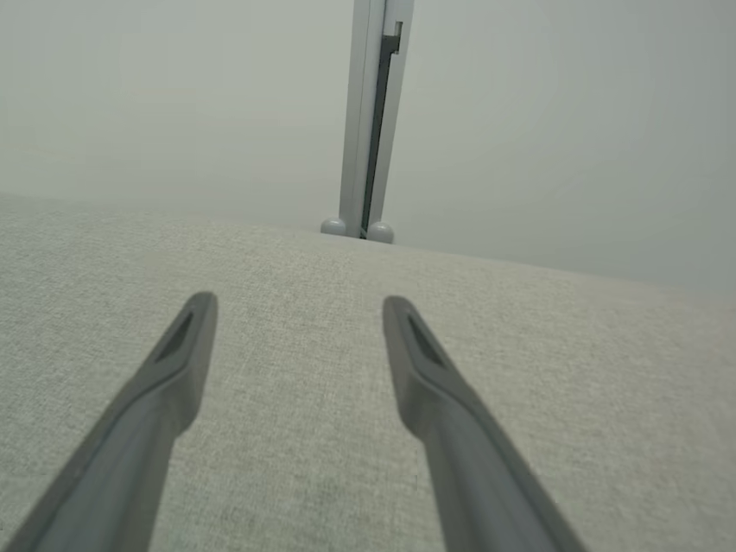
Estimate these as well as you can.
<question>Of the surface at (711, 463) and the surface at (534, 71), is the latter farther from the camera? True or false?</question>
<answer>true</answer>
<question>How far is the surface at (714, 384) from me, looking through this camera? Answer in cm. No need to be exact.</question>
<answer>about 23 cm</answer>
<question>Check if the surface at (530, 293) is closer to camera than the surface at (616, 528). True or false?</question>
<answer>false</answer>
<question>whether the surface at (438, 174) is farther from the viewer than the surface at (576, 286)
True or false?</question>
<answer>true</answer>
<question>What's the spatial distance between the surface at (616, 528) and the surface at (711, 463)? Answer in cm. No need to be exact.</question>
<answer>about 6 cm</answer>
